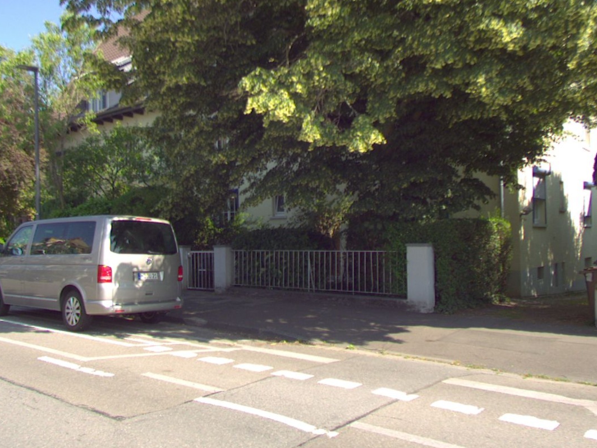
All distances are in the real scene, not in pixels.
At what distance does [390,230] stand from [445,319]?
2.14m

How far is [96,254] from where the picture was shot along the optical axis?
8.65 metres

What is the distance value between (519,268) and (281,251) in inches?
262

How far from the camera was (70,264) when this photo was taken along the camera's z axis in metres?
9.08

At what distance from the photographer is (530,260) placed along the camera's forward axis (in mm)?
16218

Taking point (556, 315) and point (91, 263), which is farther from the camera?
point (556, 315)

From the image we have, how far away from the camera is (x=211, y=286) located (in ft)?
55.9

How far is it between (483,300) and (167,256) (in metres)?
6.99

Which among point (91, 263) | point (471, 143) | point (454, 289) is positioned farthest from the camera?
point (471, 143)

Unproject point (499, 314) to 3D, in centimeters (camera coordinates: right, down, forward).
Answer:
(376, 166, 1100)

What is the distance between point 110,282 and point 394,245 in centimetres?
611

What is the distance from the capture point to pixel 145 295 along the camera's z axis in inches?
362

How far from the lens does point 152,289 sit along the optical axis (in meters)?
9.35

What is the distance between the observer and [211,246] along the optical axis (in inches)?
667

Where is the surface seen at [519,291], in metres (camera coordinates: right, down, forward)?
(5.89, 1.75, 15.65)

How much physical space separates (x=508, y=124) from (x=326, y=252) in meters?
4.32

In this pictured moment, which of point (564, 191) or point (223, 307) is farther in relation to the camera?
point (564, 191)

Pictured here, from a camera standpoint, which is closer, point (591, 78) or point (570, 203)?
point (591, 78)

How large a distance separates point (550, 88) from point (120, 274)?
6993 mm

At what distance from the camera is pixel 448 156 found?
12966 mm

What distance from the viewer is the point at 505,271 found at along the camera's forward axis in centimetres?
1331

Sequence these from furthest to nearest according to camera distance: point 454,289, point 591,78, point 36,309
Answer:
point 454,289, point 36,309, point 591,78

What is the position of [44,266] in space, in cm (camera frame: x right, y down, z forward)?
(-449, 73, 953)
